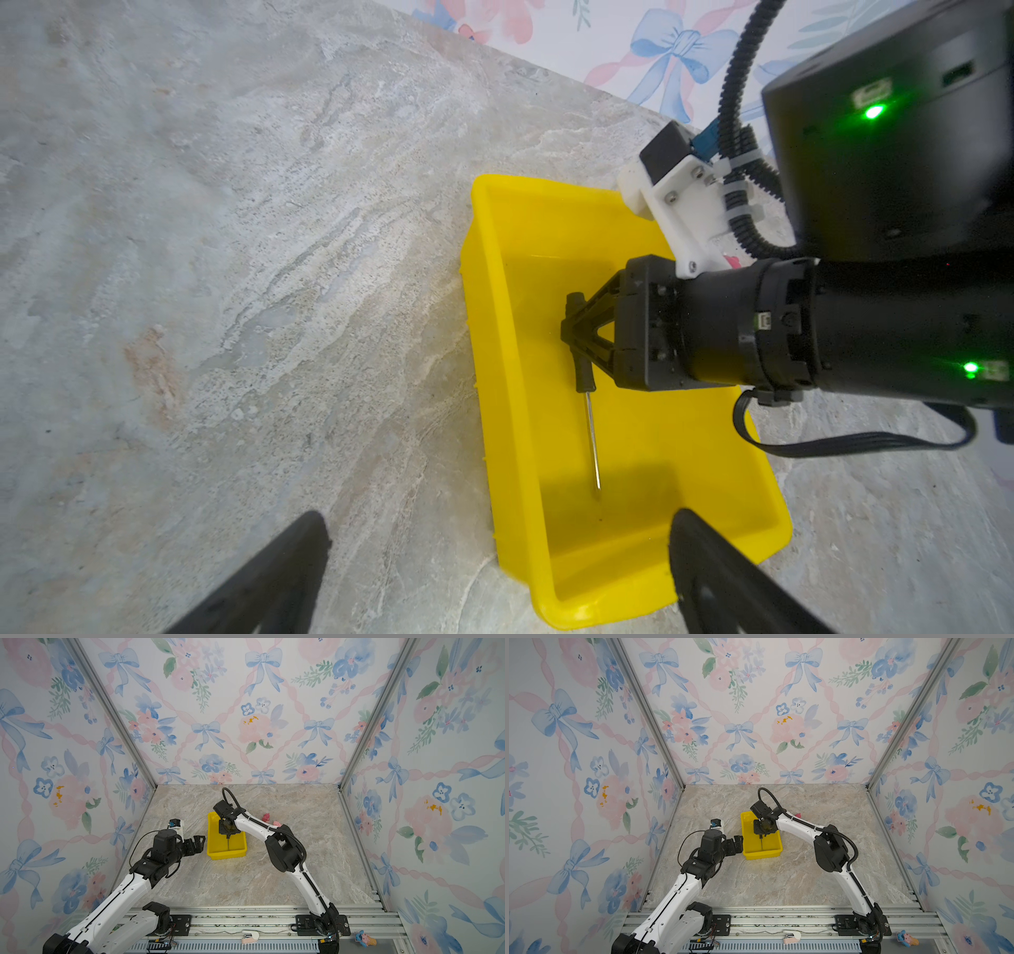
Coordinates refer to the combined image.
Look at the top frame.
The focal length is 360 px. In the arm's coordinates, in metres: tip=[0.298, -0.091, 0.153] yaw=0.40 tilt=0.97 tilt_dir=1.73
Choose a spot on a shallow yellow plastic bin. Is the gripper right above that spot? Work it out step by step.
Shallow yellow plastic bin: pixel (494, 330)
Going straight down, the gripper lands at: (417, 522)
Error right in the image: about 0.025 m
Error up in the image: about 0.093 m
Image right, in the arm's axes = (cos(yaw), sin(yaw)) = (cos(0.40), sin(0.40)) = (0.921, 0.389)
Image up, in the arm's axes = (-sin(yaw), cos(yaw)) = (-0.389, 0.921)
Move = error right * image right + error up * image up = 0.025 * (0.921, 0.389) + 0.093 * (-0.389, 0.921) = (-0.013, 0.095) m
New position = tip + move = (0.298, -0.091) + (-0.013, 0.095) = (0.285, 0.004) m
Distance to move = sqrt((-0.013)^2 + 0.095^2) = 0.096 m
Lined up (within 0.02 m)? 0.096 >= 0.02, so no
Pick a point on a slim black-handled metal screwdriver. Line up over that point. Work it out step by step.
Slim black-handled metal screwdriver: pixel (589, 409)
Going straight down, the gripper lands at: (417, 522)
Error right in the image: about 0.125 m
Error up in the image: about 0.072 m
Image right, in the arm's axes = (cos(yaw), sin(yaw)) = (cos(0.40), sin(0.40)) = (0.921, 0.389)
Image up, in the arm's axes = (-sin(yaw), cos(yaw)) = (-0.389, 0.921)
Move = error right * image right + error up * image up = 0.125 * (0.921, 0.389) + 0.072 * (-0.389, 0.921) = (0.087, 0.115) m
New position = tip + move = (0.298, -0.091) + (0.087, 0.115) = (0.385, 0.024) m
Distance to move = sqrt(0.087^2 + 0.115^2) = 0.144 m
Lined up already (within 0.02 m)? 0.144 >= 0.02, so no
